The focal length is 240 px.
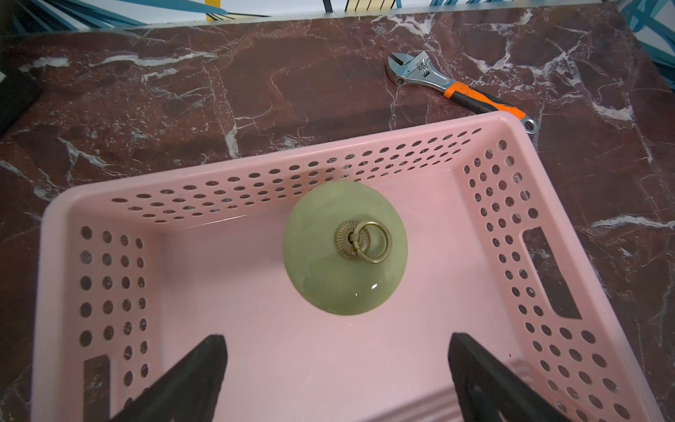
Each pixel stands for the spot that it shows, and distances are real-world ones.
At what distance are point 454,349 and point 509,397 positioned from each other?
2.9 centimetres

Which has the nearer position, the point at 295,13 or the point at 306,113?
the point at 306,113

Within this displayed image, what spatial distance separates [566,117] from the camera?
320 millimetres

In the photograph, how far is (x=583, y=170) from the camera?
300 millimetres

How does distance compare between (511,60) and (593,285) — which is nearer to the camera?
(593,285)

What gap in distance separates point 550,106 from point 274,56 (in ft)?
1.224

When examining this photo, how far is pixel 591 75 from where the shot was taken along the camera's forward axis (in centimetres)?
34.9

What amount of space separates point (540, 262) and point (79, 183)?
0.475 metres

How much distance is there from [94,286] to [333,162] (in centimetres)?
17.4

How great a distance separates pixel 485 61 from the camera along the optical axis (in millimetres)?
330

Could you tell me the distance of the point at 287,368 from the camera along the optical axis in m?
0.201

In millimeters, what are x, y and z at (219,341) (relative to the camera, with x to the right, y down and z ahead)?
(-45, 47, 91)

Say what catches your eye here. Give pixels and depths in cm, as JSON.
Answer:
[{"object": "tea canister", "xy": [344, 248], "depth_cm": 13.8}, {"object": "basket", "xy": [255, 183], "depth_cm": 18.4}]

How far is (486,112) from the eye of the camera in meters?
0.292

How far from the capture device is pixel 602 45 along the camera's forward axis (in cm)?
37.1

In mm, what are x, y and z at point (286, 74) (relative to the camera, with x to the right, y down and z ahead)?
(-61, -152, 284)

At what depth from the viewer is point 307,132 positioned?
26.6 cm

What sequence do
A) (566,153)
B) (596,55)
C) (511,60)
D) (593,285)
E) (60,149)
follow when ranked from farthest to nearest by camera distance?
(596,55), (511,60), (566,153), (60,149), (593,285)
